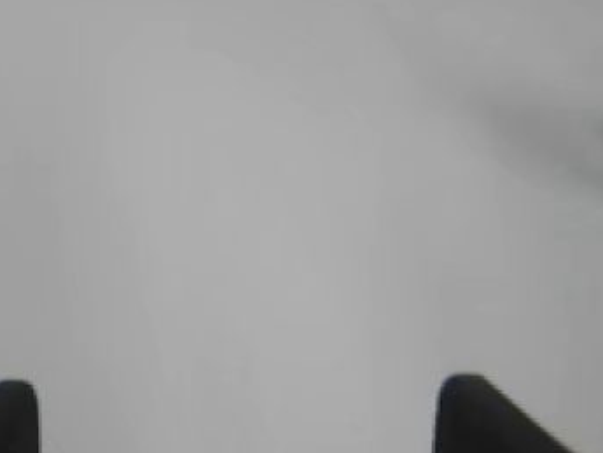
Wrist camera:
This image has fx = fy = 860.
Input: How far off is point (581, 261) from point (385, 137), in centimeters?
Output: 12.5
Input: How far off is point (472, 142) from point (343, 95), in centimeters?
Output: 8.1
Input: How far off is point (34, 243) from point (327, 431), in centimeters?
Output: 17.9
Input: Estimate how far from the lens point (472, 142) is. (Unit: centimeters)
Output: 50.3
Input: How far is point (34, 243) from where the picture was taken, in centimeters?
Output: 43.7
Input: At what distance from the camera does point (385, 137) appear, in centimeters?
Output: 50.2
